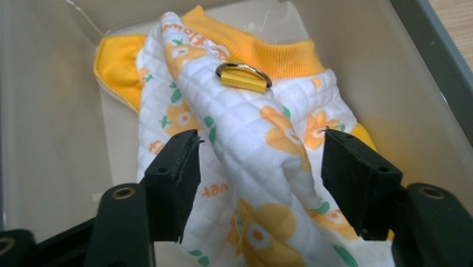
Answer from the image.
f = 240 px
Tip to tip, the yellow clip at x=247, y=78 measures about 2.5 cm.
